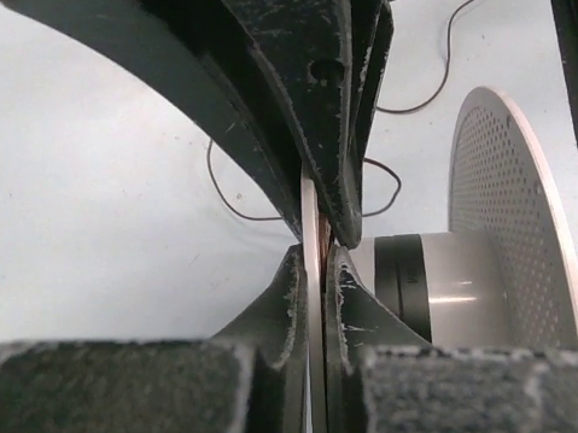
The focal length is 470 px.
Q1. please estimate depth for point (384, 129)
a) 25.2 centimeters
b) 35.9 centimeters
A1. b

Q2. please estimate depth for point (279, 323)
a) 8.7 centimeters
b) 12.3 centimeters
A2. a

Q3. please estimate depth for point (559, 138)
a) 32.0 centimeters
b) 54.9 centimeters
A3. a

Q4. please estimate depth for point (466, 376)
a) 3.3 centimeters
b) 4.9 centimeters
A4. a

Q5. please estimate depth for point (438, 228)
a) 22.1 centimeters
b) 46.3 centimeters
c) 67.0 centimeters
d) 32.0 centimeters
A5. d

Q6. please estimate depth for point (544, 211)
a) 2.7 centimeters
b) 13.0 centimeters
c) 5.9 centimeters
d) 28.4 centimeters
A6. b

